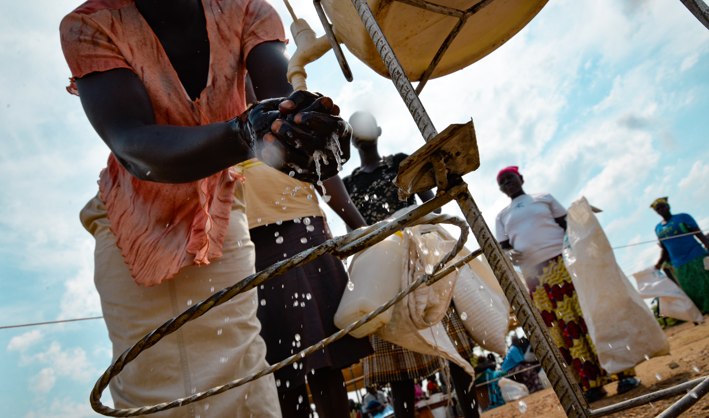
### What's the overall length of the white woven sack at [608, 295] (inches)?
34.0 inches

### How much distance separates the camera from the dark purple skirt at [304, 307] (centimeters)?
197.8 centimeters

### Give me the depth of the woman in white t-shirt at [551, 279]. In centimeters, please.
297.4 centimeters

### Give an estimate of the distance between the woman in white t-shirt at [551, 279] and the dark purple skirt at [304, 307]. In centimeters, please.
169.1 centimeters

